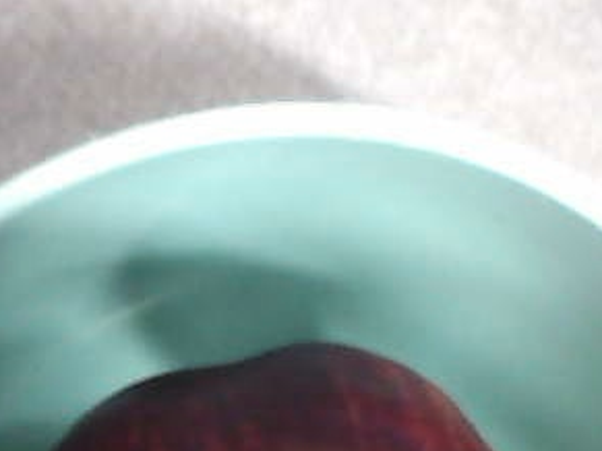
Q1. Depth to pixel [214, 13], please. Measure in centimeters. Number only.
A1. 15.8

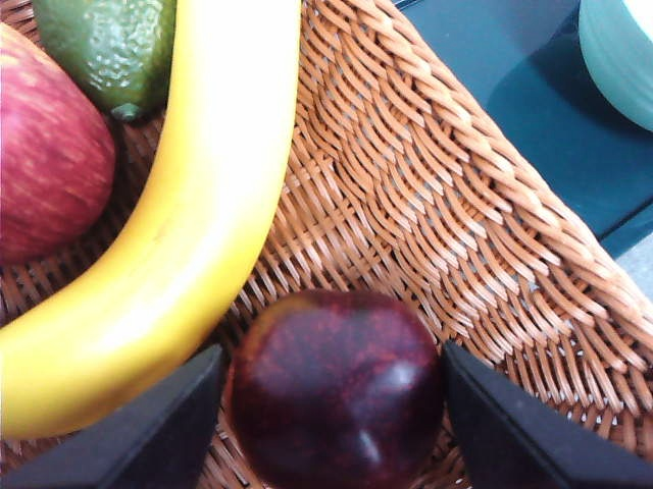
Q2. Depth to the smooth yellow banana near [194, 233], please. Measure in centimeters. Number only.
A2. 13.3

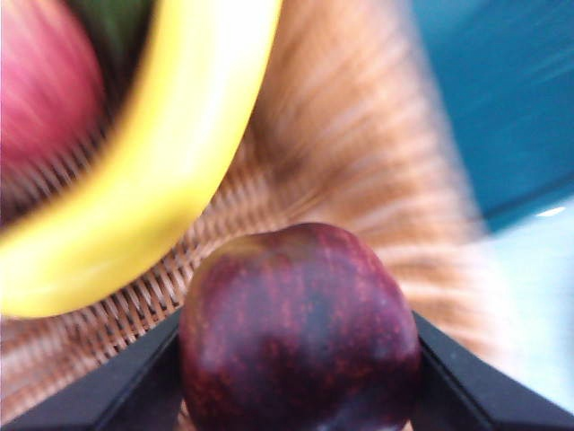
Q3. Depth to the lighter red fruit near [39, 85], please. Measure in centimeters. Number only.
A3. 13.8

